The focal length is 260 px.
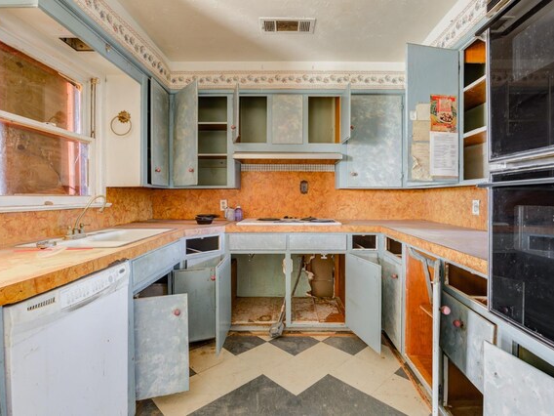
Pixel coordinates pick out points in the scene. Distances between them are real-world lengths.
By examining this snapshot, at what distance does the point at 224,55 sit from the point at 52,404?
274cm

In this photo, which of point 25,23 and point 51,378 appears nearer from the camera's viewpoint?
point 51,378

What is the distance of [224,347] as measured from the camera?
203 cm

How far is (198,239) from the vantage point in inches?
88.1

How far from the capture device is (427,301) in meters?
1.72

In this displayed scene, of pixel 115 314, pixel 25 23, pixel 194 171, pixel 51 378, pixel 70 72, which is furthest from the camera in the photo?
pixel 194 171

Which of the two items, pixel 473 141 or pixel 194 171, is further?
pixel 194 171

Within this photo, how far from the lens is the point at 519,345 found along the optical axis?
808 millimetres

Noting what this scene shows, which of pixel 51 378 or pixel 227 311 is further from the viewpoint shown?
pixel 227 311

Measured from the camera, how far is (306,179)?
9.37 ft

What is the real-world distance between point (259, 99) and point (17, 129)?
6.76ft

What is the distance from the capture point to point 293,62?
2.64 m

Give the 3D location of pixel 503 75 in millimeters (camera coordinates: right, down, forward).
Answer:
(710, -413, 779)

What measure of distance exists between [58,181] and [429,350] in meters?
2.70

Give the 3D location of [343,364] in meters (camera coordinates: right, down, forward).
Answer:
(0.47, 1.09, 1.78)

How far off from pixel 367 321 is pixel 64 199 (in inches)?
87.6

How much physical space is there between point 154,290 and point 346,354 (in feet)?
5.03

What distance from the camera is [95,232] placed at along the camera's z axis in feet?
5.91

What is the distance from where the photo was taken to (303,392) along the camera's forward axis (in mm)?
1542

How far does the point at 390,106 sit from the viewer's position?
2542mm

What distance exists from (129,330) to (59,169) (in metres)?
1.20

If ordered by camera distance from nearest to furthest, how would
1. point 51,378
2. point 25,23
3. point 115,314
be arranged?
point 51,378, point 115,314, point 25,23

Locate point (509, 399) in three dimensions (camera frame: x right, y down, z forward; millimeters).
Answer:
(693, 569, 740)
